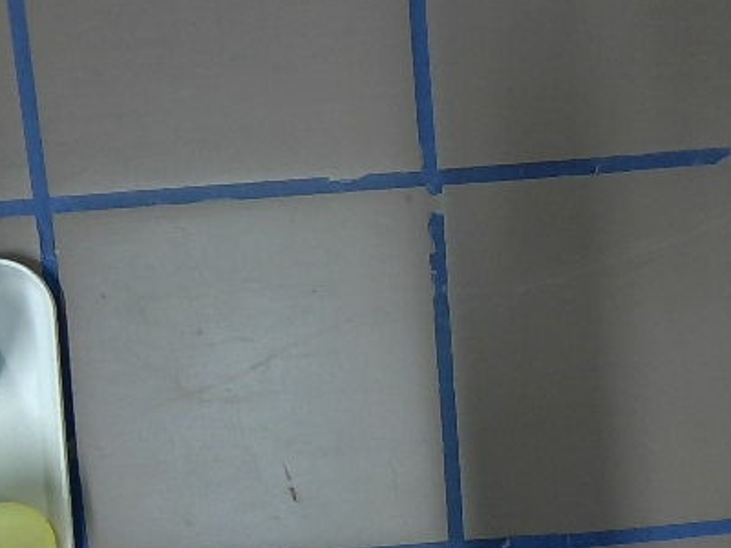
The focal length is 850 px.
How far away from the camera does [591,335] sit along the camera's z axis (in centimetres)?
53.0

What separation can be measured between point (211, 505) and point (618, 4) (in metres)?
0.404

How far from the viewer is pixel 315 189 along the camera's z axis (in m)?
0.527

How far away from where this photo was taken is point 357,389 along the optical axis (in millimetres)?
538

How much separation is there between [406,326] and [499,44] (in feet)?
0.599

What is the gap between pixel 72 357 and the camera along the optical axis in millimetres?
541

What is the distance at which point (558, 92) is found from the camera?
51.7cm

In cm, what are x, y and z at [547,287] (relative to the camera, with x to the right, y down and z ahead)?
(11.4, 0.9, 52.9)

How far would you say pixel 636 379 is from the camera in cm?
53.2

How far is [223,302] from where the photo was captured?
53.5 cm

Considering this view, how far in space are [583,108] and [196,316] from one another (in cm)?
27.3

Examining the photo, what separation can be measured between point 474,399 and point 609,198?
5.99 inches

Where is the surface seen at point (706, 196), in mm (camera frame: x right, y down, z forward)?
(212, -48, 520)

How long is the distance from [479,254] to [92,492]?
29.0 centimetres

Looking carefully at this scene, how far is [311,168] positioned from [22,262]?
0.188m

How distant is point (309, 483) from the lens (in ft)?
1.788

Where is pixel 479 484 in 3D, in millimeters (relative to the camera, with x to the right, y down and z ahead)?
(74, 136, 542)

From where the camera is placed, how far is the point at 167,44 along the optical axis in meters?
0.521
